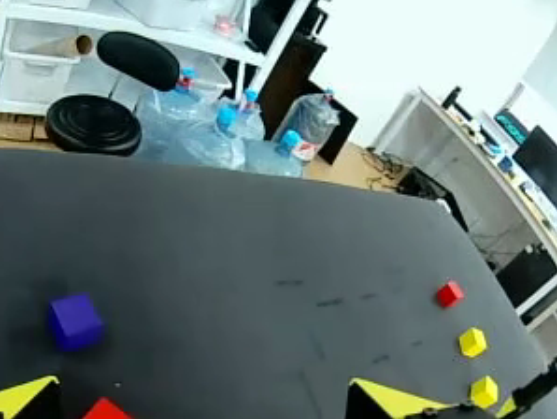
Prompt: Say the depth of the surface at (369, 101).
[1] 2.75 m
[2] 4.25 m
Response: [1] 2.75 m

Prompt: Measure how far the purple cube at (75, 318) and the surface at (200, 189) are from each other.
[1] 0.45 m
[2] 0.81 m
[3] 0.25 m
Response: [3] 0.25 m

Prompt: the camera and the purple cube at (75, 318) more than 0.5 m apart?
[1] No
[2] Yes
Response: [1] No

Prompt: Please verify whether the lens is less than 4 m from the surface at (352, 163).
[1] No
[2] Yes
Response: [2] Yes

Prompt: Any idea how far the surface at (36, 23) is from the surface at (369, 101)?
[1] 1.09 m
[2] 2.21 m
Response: [2] 2.21 m

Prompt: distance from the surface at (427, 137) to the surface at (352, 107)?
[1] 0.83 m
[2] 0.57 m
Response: [1] 0.83 m

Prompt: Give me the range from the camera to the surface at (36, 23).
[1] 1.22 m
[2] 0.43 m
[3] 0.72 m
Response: [1] 1.22 m

